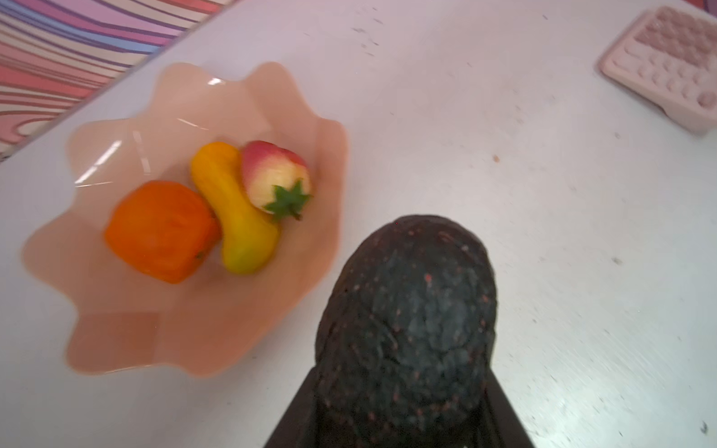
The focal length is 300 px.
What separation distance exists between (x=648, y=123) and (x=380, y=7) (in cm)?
32.9

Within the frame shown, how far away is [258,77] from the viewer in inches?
11.29

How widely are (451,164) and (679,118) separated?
23.3 centimetres

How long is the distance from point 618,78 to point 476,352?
37.8cm

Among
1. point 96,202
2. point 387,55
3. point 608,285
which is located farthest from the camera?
point 387,55

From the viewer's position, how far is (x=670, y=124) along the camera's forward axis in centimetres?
27.9

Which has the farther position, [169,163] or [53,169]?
[53,169]

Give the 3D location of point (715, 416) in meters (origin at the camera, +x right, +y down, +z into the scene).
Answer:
(0.271, 0.136, 0.211)

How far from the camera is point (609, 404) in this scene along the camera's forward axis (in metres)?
0.224

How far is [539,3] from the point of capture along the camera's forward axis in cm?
34.5

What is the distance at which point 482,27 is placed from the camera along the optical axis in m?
0.346

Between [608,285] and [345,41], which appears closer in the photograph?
[608,285]

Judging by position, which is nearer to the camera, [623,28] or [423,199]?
[423,199]

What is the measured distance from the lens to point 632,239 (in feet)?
0.834

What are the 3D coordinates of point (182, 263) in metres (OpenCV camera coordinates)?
(-0.136, 0.028, 0.253)

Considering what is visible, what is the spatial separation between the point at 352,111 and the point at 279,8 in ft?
0.610

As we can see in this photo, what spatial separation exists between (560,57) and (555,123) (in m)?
0.086

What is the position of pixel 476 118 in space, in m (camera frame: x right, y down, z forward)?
(0.128, -0.107, 0.311)

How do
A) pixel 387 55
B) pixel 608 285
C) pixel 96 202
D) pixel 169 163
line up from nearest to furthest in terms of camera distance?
pixel 608 285 → pixel 96 202 → pixel 169 163 → pixel 387 55

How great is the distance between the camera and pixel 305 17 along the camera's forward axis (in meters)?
0.386

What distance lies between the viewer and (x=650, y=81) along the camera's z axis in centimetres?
27.7

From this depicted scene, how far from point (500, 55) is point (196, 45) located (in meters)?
0.374

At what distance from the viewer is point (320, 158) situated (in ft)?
0.894
